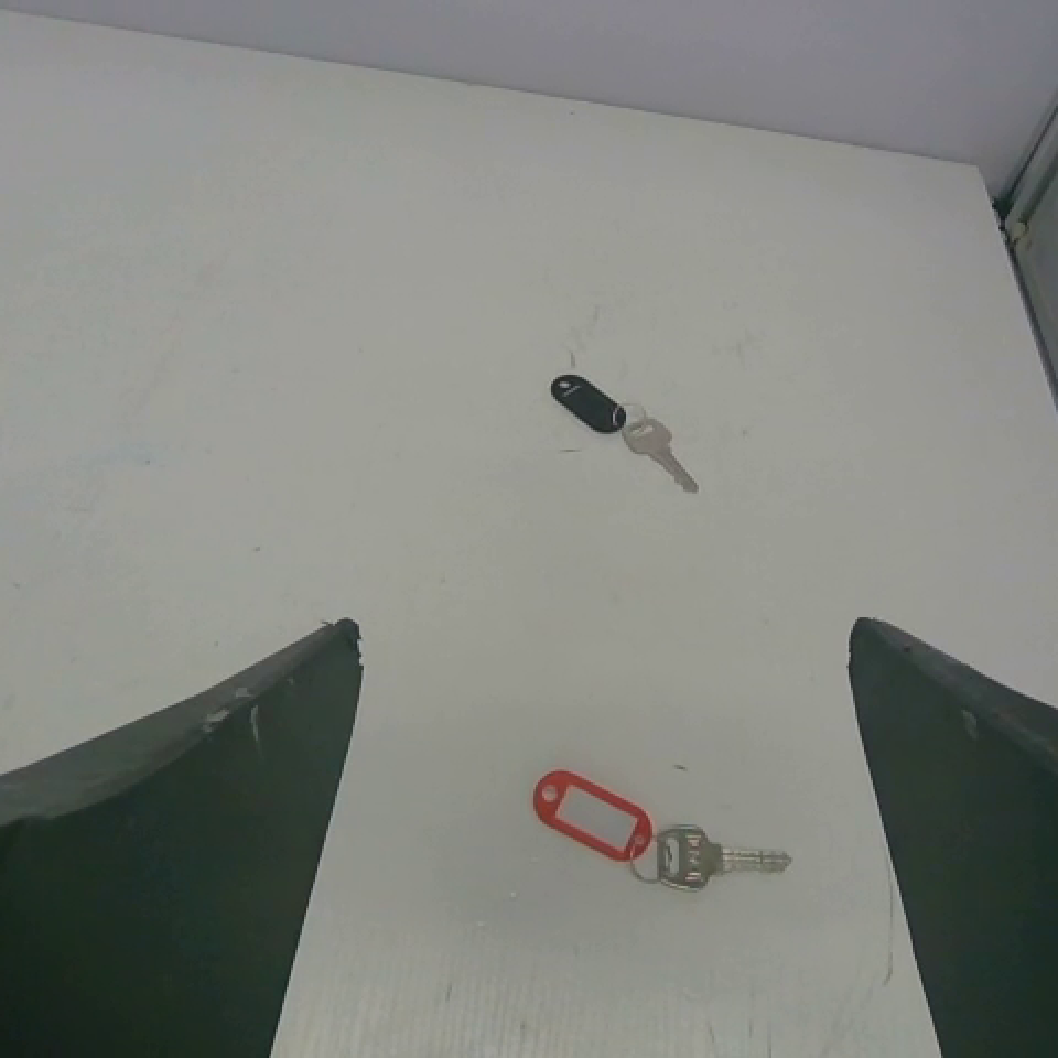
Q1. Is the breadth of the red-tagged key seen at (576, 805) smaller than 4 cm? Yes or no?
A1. yes

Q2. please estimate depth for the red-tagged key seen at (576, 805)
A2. That's 334 mm.

